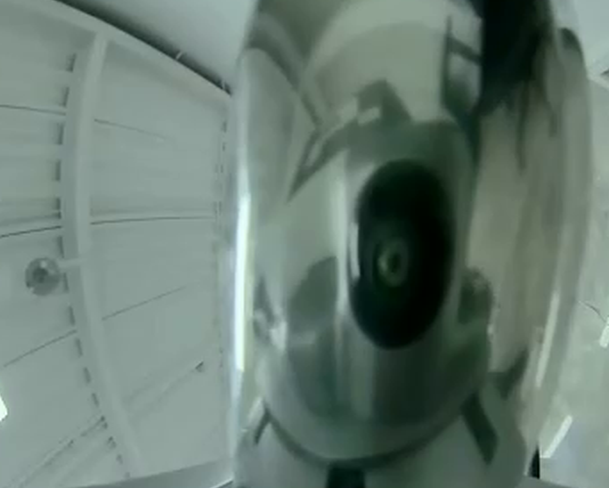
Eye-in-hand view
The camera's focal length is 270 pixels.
estimated depth of the spot at column 214, row 235 (metres) ... 3.32
camera depth of the spot at column 203, row 109 (metres) ... 2.81
the spot at column 211, row 301 depth value (metres) ... 3.35
depth at the spot at column 125, row 360 (metres) ... 2.08
the spot at column 125, row 360 to the spot at column 214, row 235 dist (metres) ... 1.72
depth of the spot at column 219, row 341 (metres) ... 3.58
the spot at column 173, row 447 → the spot at column 211, row 301 length (metres) ... 1.88
